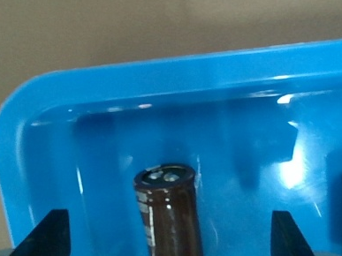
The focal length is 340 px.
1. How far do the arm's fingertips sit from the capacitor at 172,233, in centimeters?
1.4 cm.
